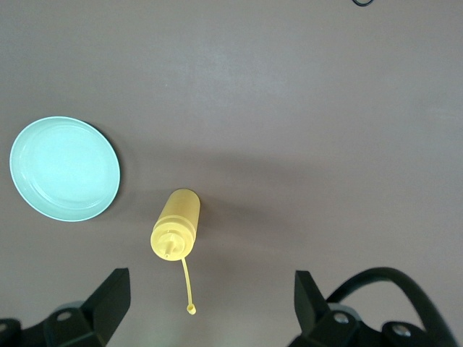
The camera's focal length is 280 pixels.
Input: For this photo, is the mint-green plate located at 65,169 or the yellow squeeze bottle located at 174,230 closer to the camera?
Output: the yellow squeeze bottle
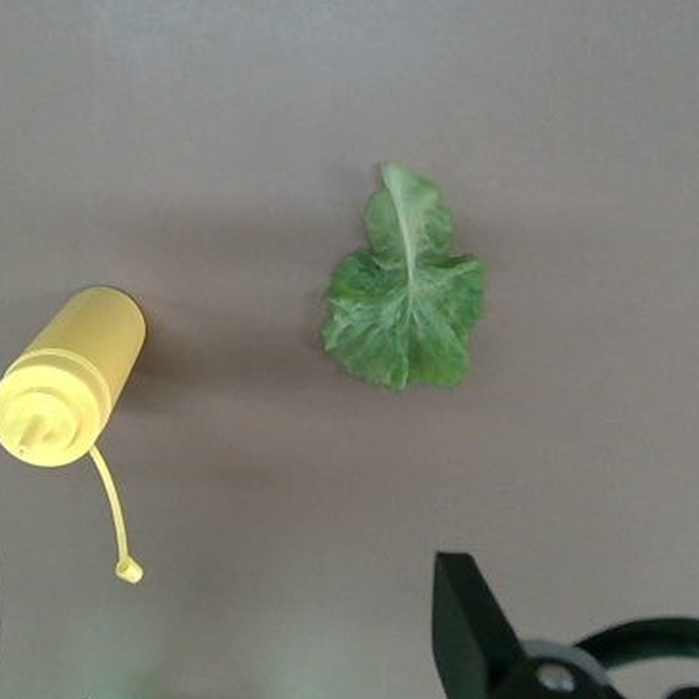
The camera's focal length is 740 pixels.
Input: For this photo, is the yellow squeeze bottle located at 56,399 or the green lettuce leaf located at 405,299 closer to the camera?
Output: the yellow squeeze bottle
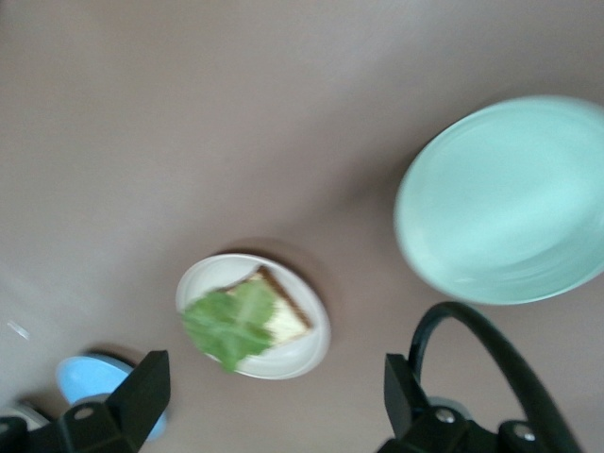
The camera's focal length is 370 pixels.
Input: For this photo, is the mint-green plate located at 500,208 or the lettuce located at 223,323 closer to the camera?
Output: the mint-green plate
